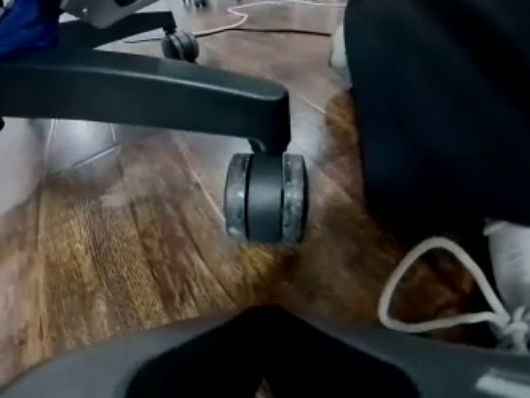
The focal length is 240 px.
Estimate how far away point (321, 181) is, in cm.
21.1
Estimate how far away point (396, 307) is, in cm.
13.8
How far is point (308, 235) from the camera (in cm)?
17.7
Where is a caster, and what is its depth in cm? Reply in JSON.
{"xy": [267, 195], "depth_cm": 13.0}
